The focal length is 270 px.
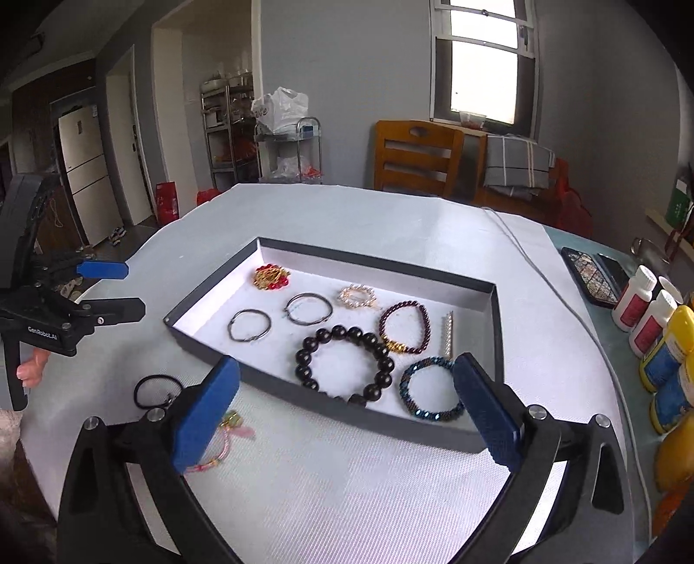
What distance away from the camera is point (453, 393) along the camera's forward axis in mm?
197

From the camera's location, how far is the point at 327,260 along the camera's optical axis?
31.4cm

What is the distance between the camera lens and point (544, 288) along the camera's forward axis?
303 millimetres

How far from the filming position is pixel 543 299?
287 millimetres

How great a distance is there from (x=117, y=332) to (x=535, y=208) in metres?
1.332

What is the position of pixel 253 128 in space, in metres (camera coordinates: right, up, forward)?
(-0.854, 1.461, 2.084)

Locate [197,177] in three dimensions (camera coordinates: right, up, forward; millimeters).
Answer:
(-1416, 1031, 2136)

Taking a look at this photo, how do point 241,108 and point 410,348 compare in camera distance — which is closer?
point 410,348

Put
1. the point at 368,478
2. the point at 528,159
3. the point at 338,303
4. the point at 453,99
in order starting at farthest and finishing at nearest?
the point at 453,99 > the point at 528,159 > the point at 338,303 > the point at 368,478

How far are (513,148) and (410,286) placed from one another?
1.001 m

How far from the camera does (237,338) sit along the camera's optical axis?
24.9cm

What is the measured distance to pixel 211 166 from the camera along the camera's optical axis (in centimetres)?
222.9

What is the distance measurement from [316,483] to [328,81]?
1.463m

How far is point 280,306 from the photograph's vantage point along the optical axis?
286 millimetres

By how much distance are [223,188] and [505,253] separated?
2.679 meters

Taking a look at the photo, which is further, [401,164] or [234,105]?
[234,105]

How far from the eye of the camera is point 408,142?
107.8cm

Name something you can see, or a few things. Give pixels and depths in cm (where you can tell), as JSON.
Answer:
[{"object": "blue bracelet", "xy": [434, 391]}, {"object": "pink cord bracelet", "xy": [221, 438]}, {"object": "black hair tie", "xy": [152, 391]}, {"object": "pearl bar clip", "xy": [448, 332], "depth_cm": 24.7}, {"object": "dark tray", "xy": [378, 260], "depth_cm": 29.0}, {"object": "thin cable", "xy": [547, 283]}]
